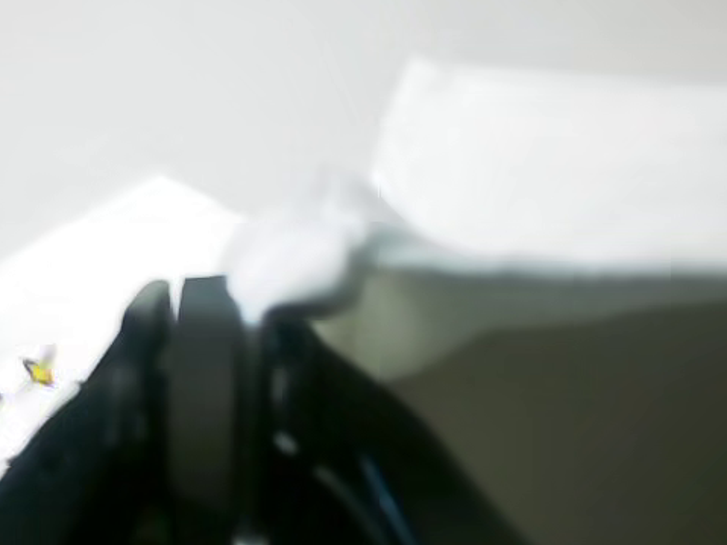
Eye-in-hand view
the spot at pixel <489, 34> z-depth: 252 mm
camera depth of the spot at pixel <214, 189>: 320 mm
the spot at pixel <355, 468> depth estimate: 82 mm
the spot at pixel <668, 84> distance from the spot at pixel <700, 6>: 19 mm
